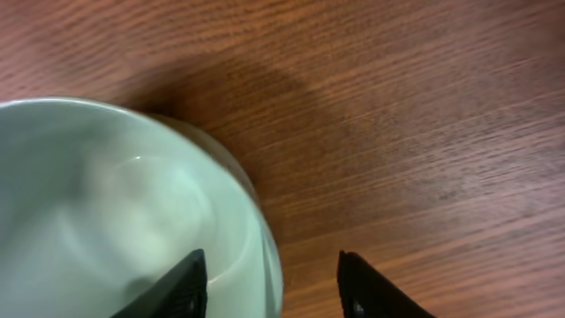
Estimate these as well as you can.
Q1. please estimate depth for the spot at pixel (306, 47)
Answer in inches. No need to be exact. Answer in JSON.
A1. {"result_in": 4}

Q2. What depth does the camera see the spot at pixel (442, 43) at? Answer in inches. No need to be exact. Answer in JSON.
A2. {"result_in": 4}

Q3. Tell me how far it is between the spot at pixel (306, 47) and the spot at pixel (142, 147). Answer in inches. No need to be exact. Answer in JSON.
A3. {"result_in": 3}

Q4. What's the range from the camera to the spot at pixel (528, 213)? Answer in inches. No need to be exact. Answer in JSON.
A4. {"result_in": 5}

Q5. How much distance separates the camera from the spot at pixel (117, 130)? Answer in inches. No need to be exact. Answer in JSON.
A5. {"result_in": 4}

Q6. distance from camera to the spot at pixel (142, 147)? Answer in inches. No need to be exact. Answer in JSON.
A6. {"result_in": 5}

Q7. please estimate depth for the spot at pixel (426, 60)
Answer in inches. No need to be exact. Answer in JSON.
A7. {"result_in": 5}

